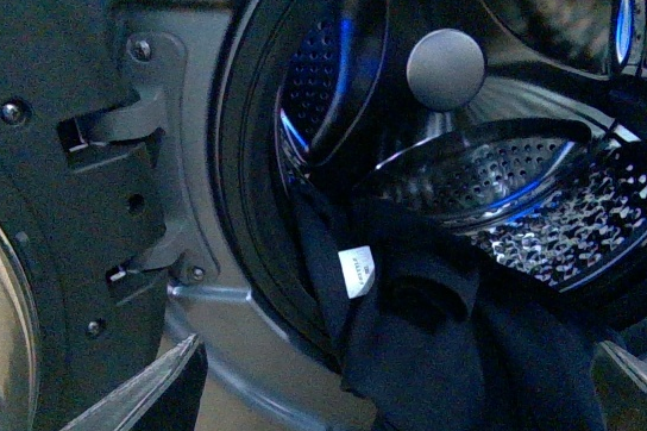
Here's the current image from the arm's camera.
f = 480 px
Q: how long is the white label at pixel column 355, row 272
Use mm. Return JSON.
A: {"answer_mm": 37}
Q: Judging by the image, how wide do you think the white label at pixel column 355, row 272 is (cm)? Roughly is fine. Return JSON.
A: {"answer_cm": 3}
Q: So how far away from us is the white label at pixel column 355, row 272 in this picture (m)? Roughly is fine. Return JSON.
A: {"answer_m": 0.36}
